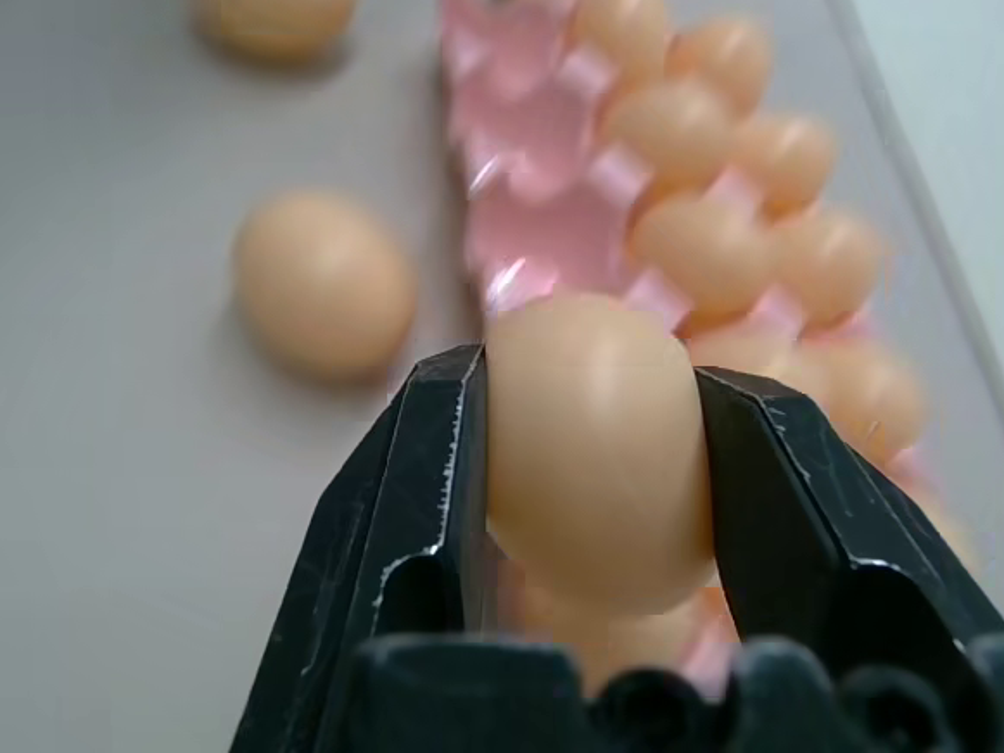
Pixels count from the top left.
1. How wide does the hand have to open to take the egg at (324,278) in centimeters? Digits only.
4.9
